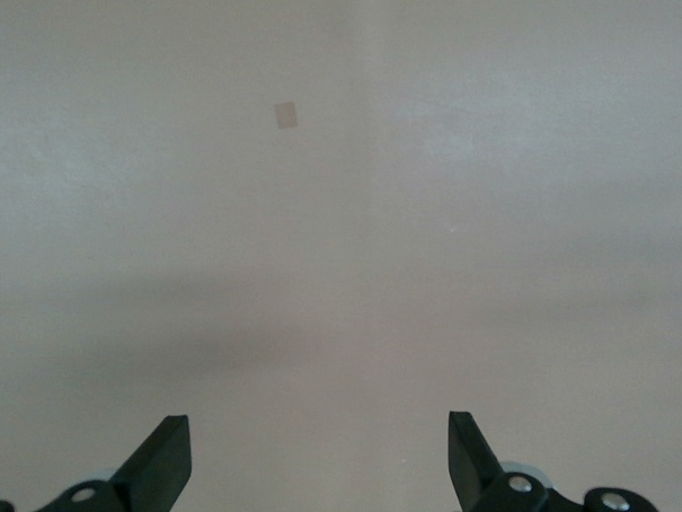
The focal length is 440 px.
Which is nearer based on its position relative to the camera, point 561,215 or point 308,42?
point 308,42

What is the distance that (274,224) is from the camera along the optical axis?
531mm

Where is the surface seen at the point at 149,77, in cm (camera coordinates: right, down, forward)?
(-21.9, -20.4, 50.1)

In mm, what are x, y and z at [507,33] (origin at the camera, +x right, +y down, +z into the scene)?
(195, -260, 503)

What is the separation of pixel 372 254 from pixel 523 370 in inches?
10.02

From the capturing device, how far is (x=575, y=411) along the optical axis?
0.579 m

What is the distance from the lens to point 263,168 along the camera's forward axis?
520 mm

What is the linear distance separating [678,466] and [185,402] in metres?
0.679

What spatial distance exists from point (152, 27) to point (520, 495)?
22.16 inches

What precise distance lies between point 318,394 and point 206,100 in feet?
1.261

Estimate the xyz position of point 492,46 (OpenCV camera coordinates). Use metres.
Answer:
(0.177, -0.245, 0.505)

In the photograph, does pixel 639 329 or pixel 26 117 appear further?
pixel 639 329

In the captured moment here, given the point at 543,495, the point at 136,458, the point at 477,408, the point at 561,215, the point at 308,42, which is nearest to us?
the point at 543,495

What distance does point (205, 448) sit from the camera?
572 millimetres

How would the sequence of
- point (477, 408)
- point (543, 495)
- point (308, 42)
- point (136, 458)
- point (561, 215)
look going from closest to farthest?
point (543, 495), point (136, 458), point (308, 42), point (561, 215), point (477, 408)

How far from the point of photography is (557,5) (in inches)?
19.67

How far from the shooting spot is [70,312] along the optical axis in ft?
1.767

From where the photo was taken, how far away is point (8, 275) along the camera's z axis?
1.734ft

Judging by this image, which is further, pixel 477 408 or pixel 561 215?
pixel 477 408

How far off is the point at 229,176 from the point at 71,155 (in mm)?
183

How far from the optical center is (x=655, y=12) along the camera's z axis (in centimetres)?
50.4

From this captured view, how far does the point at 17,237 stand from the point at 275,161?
32.0cm

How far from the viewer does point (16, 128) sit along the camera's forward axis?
1.653 ft
